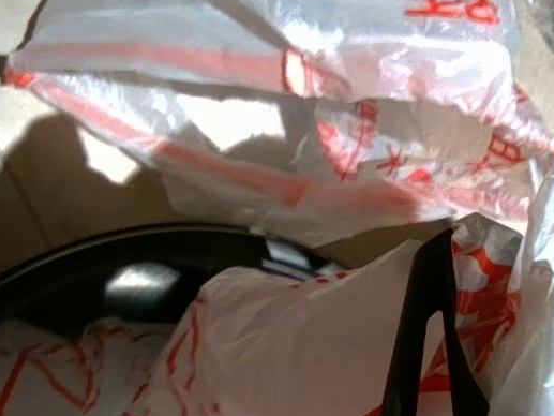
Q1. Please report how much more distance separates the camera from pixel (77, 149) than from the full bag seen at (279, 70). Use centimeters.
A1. 15.5 cm

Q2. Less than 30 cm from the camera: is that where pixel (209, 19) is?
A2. no

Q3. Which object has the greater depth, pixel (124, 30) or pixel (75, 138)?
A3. pixel (75, 138)

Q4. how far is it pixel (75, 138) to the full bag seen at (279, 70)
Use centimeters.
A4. 21.2 cm

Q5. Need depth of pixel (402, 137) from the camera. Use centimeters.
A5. 43.5 cm

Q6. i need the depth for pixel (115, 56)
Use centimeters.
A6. 44.1 cm

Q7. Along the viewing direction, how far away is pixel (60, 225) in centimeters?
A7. 54.3 cm

